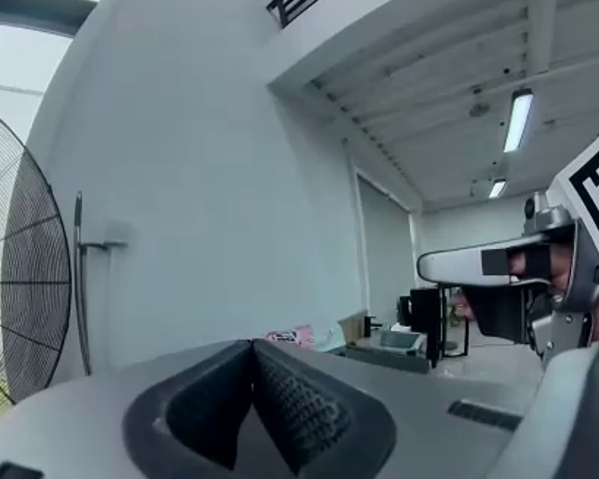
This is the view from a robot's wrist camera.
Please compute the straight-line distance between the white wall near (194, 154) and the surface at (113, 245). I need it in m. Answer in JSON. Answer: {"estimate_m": 0.59}
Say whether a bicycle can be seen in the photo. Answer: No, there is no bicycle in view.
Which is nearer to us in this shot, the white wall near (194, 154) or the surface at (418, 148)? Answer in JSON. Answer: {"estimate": "white wall near (194, 154)"}
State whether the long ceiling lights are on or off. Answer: Switched on
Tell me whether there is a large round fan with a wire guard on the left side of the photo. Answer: Yes, a large round fan with a wire guard is on the left.
